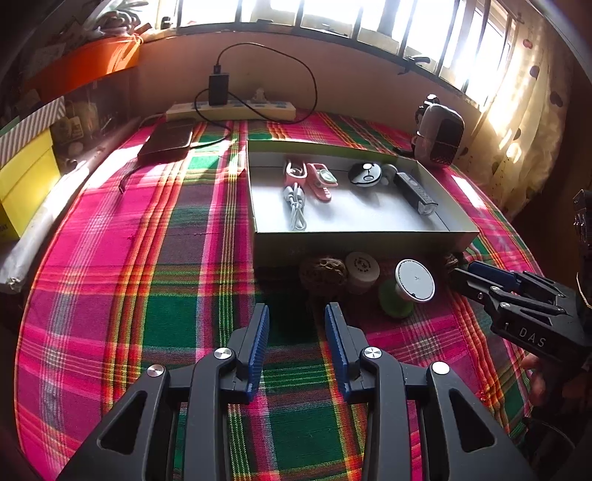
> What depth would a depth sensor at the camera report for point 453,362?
13.1 cm from the camera.
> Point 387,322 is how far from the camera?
I'd estimate 14.9 cm.
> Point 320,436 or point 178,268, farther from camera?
Probably point 178,268.
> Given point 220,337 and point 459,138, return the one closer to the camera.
Point 220,337 is the nearer one.
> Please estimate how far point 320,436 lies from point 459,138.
Estimated: 51.9 cm.
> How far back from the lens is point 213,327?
12.8 cm.
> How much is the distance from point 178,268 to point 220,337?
The distance is about 6.1 cm.
